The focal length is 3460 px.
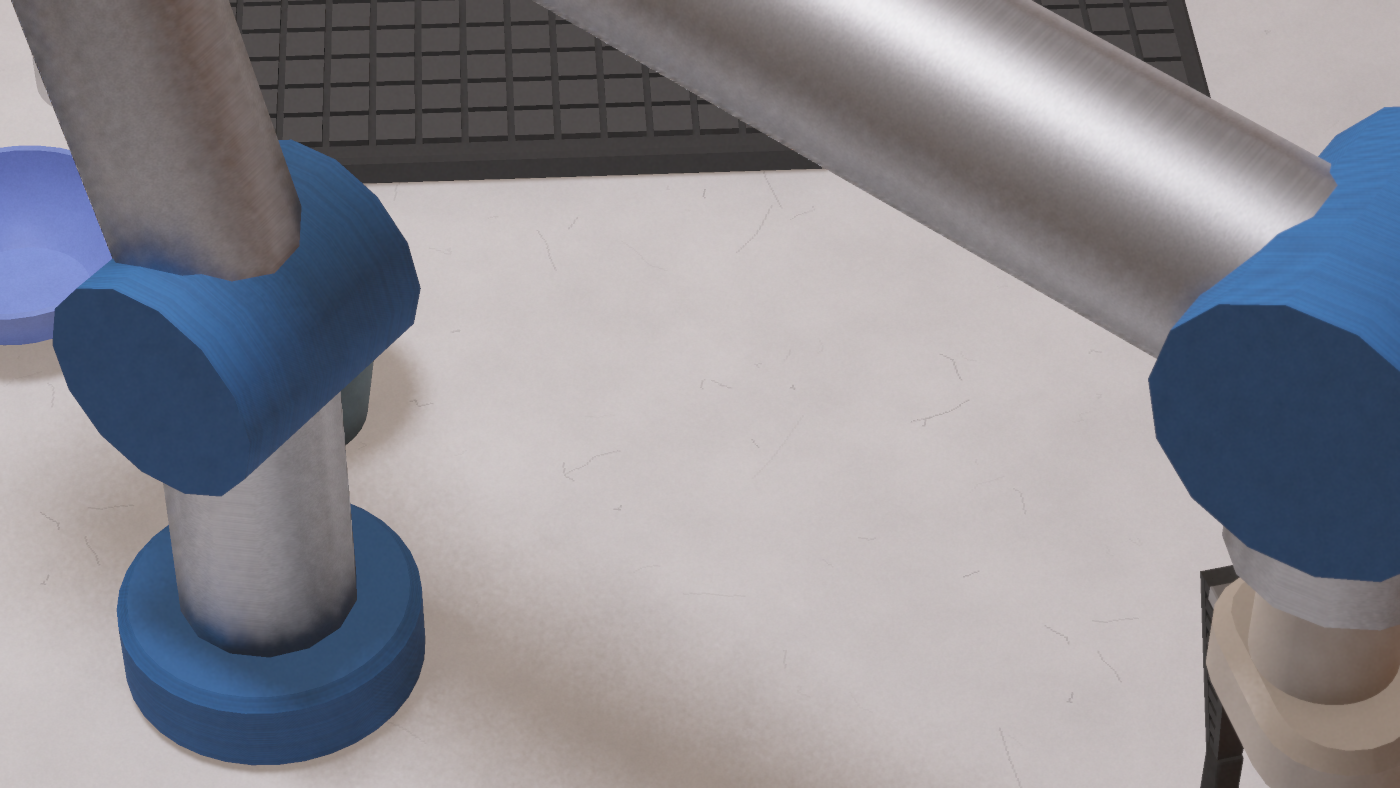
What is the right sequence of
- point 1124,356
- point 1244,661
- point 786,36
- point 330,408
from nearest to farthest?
point 786,36, point 1244,661, point 330,408, point 1124,356

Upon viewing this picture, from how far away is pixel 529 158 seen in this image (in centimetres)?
141.5

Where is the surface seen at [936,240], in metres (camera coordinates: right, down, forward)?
(0.096, -0.062, 1.399)

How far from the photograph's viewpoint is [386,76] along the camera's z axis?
144.5 centimetres

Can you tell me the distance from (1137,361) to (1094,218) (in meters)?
0.523

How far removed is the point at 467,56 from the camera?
1.455 metres

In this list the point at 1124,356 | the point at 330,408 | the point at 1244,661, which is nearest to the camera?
the point at 1244,661

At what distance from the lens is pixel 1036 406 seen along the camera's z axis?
4.362ft

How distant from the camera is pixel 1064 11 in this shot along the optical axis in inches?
58.32

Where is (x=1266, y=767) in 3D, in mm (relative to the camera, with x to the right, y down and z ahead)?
(149, 98, 908)

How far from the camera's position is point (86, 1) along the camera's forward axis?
1.019 metres

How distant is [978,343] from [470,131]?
0.231 metres

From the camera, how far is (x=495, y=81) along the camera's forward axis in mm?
1446

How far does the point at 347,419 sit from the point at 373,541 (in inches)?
3.40

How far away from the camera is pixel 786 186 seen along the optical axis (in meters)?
1.422

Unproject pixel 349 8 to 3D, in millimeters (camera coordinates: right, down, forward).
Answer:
(-150, -165, 1478)

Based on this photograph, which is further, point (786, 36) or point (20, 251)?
point (20, 251)

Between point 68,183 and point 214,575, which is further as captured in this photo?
point 68,183

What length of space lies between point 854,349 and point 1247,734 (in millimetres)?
457

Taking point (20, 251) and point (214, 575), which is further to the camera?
point (20, 251)

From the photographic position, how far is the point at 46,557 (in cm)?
126.7

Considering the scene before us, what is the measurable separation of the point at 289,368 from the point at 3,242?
0.340m

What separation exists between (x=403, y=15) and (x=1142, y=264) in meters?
0.698
